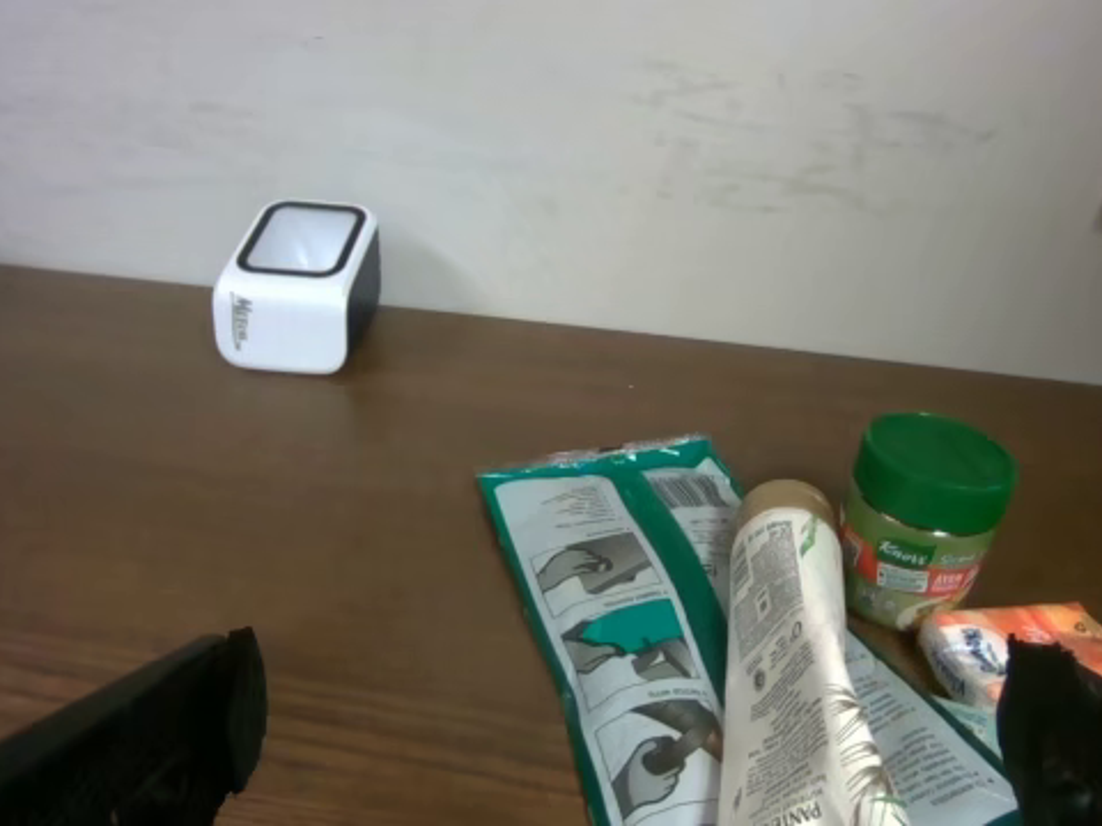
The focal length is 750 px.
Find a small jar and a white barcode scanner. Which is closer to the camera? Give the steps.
Small jar: pixel (928, 496), depth: about 30.8 cm
White barcode scanner: pixel (295, 297), depth: about 49.1 cm
Compare the depths: 30.8 < 49.1
Closer: small jar
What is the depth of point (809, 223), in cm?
57.4
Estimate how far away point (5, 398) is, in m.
0.455
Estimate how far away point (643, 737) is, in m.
0.264
